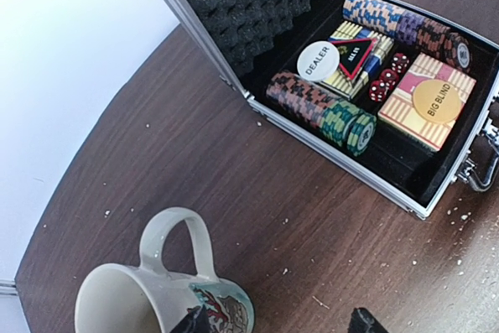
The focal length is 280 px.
Copying the photo's arrangement of the gold BIG BLIND button @ column 438, row 102 and the white DEALER button @ column 318, row 60 onto a shelf, which side would the white DEALER button @ column 318, row 60 occupy, left or right?
(A) left
(B) right
A
If this photo were printed on thin paper, held up to a light and viewed from the back, on which side would the gold BIG BLIND button @ column 438, row 102 be: left or right?
(A) left
(B) right
A
